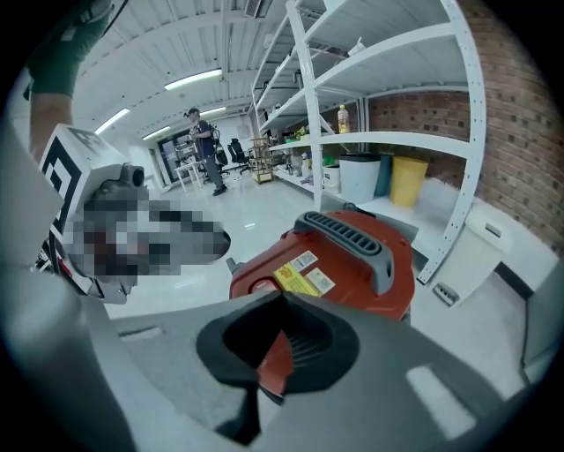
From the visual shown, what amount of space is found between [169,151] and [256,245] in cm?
750.7

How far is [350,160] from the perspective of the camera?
2.206ft

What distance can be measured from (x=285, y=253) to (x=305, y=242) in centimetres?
3.5

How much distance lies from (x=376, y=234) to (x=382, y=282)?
0.082 metres

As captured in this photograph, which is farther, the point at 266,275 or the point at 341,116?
the point at 341,116

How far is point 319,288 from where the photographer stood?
0.134 metres

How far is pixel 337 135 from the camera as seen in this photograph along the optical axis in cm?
71.5

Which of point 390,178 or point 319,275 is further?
point 390,178

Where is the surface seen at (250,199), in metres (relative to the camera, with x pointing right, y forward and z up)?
(-0.459, 1.787, 0.377)

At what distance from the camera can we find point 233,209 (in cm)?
156.5

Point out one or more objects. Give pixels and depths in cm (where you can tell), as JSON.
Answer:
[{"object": "label", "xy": [298, 282], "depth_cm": 14.7}, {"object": "person", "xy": [207, 158]}]

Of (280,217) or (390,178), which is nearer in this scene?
(390,178)

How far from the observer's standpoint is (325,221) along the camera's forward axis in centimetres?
16.3

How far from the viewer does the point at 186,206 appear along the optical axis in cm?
215.2

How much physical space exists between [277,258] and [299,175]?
5.432ft

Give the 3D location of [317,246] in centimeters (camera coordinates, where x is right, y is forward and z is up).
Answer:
(4.7, 18.0, -2.8)

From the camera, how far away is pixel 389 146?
0.888m

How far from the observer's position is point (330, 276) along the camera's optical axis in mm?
141
